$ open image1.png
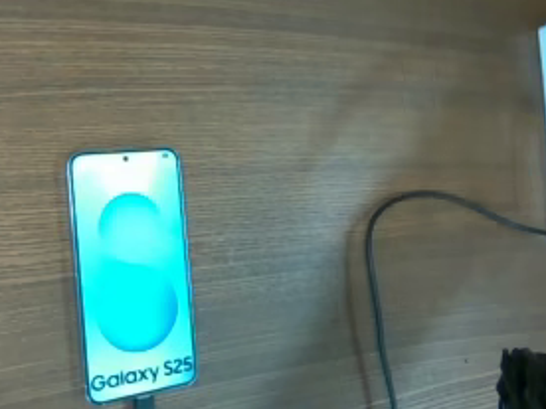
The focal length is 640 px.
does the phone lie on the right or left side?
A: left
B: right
A

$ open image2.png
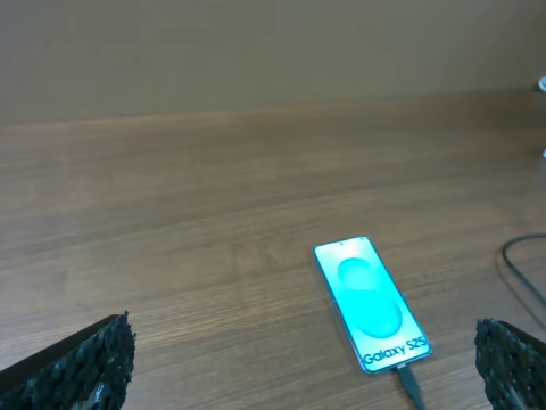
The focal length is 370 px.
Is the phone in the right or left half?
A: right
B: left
A

